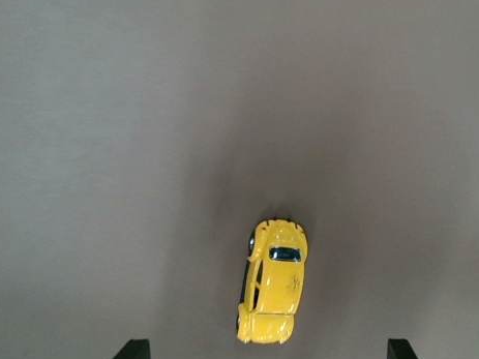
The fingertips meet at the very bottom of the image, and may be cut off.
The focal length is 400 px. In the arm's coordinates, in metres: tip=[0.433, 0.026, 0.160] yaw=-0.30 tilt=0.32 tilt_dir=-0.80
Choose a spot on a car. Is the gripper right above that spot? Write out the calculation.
Car: at (273, 295)
Going straight down, the gripper lands at: (224, 227)
Offset right in the picture ≈ 0.031 m
Offset up in the picture ≈ -0.046 m
Picture right, in the arm's axes = (cos(yaw), sin(yaw)) = (cos(-0.30), sin(-0.30)) = (0.955, -0.296)
Picture up, in the arm's axes = (-sin(yaw), cos(yaw)) = (0.296, 0.955)
Move = offset right * picture right + offset up * picture up = 0.031 * (0.955, -0.296) + (-0.046) * (0.296, 0.955) = (0.016, -0.053) m
New position = tip + move = (0.433, 0.026) + (0.016, -0.053) = (0.449, -0.027) m
Distance to move = sqrt(0.016^2 + (-0.053)^2) = 0.055 m
Lined up (within 0.02 m)? 0.055 >= 0.02, so no
